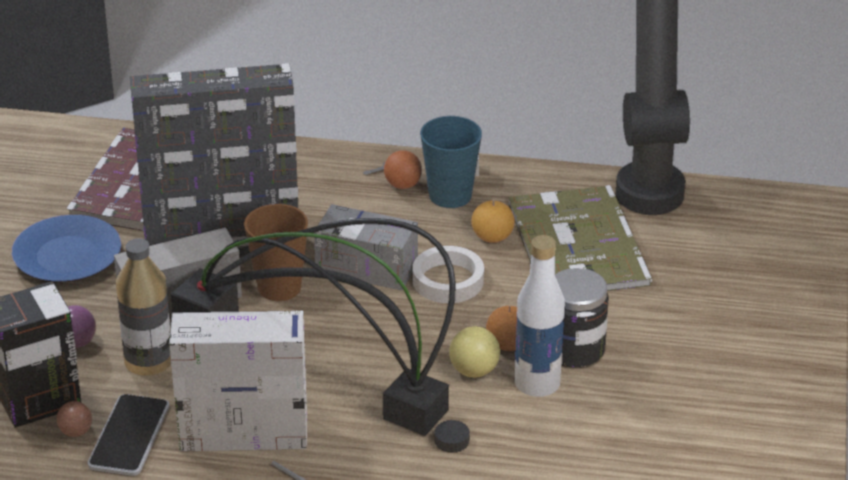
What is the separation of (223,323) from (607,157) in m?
2.206

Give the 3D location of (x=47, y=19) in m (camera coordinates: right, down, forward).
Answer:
(-0.818, -0.479, 4.770)

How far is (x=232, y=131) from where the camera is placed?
297.7cm

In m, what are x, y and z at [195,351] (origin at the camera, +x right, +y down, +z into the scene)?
(-0.280, 0.137, 2.688)

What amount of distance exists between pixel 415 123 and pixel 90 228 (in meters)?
1.834

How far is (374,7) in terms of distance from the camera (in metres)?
5.299

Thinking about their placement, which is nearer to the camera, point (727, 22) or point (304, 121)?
point (304, 121)

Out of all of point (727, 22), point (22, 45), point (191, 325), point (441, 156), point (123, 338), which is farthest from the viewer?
point (727, 22)

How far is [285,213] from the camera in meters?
3.023

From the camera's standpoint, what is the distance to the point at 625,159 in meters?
4.793

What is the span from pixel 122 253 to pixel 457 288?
1.508 feet

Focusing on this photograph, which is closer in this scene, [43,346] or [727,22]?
[43,346]

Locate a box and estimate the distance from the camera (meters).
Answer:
[239, 380], 2.718 meters

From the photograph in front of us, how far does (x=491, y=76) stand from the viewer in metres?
5.056

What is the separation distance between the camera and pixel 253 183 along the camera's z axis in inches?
119.47

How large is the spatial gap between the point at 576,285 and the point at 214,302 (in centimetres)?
47.9

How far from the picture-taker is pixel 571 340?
288.5 centimetres

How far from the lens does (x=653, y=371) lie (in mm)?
2913
